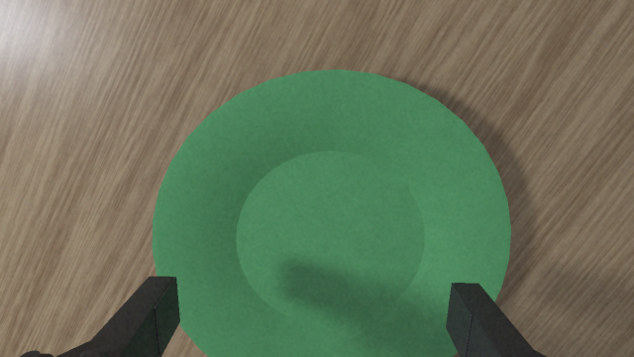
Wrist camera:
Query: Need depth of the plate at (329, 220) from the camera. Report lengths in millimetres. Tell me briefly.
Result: About 183mm from the camera.
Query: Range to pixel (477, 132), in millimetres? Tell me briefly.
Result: Close to 177mm.
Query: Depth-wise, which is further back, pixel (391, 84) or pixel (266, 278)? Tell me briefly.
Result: The farther one is pixel (266, 278).
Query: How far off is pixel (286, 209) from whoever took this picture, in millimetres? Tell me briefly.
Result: Pixel (286, 209) sits about 182mm away.
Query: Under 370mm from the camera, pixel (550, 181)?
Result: Yes
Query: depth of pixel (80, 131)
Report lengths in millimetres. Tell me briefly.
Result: Roughly 177mm.
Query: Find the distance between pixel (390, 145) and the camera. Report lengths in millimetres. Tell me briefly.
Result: Depth: 169mm.
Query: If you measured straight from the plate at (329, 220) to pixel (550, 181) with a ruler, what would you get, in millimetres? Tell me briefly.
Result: About 103mm apart.
